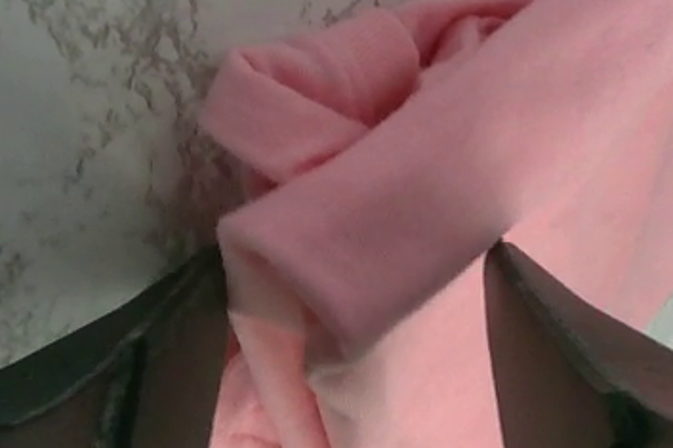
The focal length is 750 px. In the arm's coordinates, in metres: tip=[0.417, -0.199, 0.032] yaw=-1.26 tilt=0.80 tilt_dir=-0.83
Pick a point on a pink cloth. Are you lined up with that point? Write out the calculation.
Pink cloth: pixel (561, 107)
Going straight down, the gripper lands at: (288, 217)
Offset right in the image ≈ 0.034 m
Offset up in the image ≈ 0.031 m
Image right, in the arm's axes = (cos(yaw), sin(yaw)) = (cos(-1.26), sin(-1.26)) = (0.306, -0.952)
Image up, in the arm's axes = (-sin(yaw), cos(yaw)) = (0.952, 0.306)
Move = offset right × image right + offset up × image up = 0.034 × (0.306, -0.952) + 0.031 × (0.952, 0.306) = (0.040, -0.023) m
New position = tip + move = (0.417, -0.199) + (0.040, -0.023) = (0.457, -0.222) m
Distance to move = √(0.040² + (-0.023)²) = 0.046 m
Lined up (within 0.02 m)? 0.046 ≥ 0.02, so no
